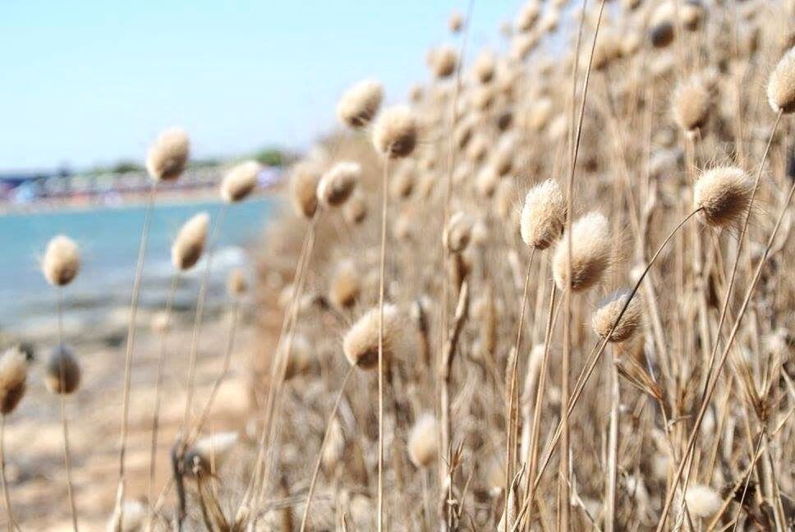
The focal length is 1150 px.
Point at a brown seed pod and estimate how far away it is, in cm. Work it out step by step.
Location: (583, 254)
Endpoints: (564, 289), (601, 214)
Apparent size = √((601 - 564)² + (289 - 214)²) = 84 px
Real size ≈ 2.9 cm
Depth = focal length · real size / apparent size = 1150 · 2.9 / 84 = 39.7 cm
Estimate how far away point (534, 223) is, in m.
0.413
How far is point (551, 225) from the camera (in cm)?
41.2
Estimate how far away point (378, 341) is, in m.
0.505
